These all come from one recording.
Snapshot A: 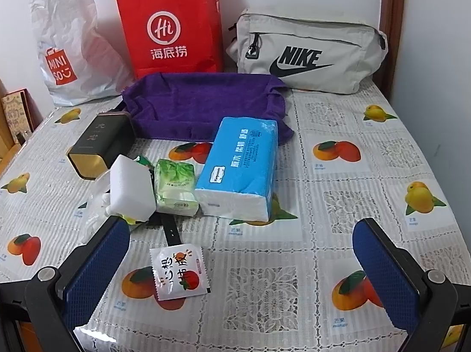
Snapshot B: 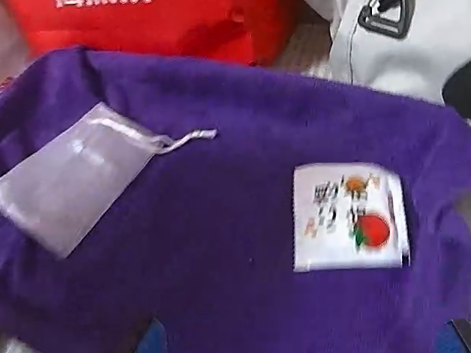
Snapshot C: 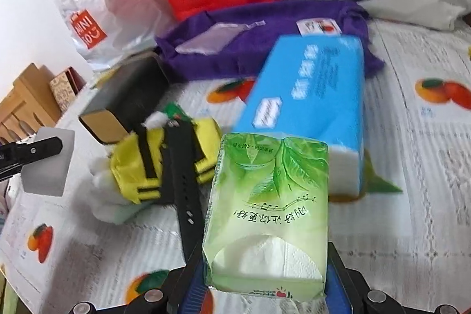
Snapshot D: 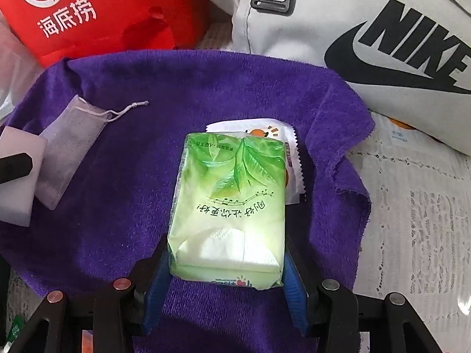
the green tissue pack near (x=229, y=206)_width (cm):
5.3
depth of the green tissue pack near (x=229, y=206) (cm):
10.8
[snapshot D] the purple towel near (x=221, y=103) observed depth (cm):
17.8
